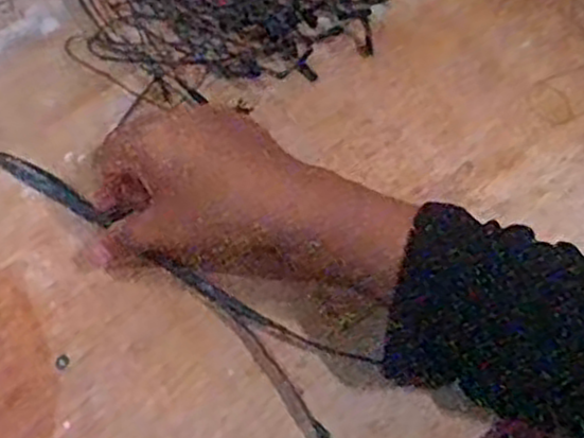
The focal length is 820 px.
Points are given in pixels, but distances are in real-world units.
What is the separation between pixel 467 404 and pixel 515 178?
0.137 meters

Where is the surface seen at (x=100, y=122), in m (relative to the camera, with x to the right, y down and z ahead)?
(-0.114, -0.057, 0.491)

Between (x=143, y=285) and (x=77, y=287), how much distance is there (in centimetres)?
3.6

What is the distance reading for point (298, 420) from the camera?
41.5 cm

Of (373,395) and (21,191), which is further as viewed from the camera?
(21,191)

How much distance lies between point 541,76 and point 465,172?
83 millimetres

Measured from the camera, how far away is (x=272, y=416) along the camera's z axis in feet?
1.367

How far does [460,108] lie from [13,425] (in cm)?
30.6

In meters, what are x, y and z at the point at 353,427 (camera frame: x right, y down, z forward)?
(0.031, 0.104, 0.413)

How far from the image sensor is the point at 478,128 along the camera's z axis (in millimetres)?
488

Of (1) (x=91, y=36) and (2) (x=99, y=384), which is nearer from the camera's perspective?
(2) (x=99, y=384)

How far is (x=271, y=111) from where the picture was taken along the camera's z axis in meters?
0.495

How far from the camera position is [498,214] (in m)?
0.465

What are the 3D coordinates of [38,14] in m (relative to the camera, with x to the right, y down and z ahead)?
(-0.161, -0.130, 0.527)

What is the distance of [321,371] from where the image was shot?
0.426 m

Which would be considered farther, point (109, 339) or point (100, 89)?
point (100, 89)

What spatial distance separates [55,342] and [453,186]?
23.7cm

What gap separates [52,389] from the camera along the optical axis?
42.7 cm

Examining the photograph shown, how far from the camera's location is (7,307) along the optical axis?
44.5cm

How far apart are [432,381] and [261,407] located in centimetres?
8.9

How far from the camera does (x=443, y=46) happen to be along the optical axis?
0.517 metres
